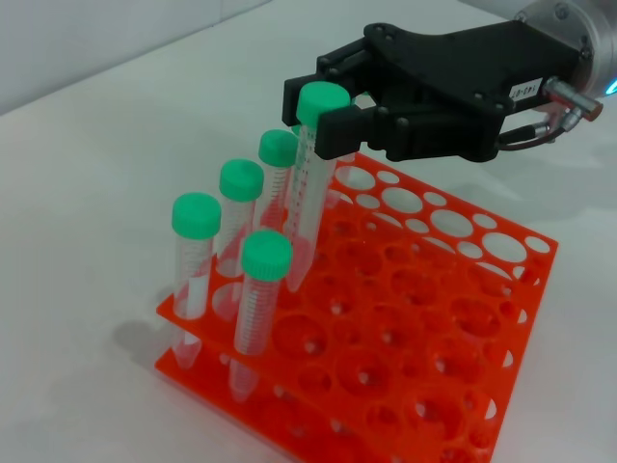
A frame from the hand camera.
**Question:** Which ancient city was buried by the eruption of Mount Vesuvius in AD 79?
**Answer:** Pompeii

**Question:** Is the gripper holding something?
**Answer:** Yes, it is holding a tube by its cap.

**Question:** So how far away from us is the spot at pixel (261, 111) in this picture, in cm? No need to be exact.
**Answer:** About 51 cm.

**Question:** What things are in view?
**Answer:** There are clear plastic tubes with green caps, a red rack with round holes, a black gripper and a pale tabletop.

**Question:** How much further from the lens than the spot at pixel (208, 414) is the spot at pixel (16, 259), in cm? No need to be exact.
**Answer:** Depth difference is 5 cm.

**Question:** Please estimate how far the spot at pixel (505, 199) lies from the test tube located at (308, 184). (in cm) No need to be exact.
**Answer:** I'd say 27 cm.

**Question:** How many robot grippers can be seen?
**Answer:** There is one robot gripper.

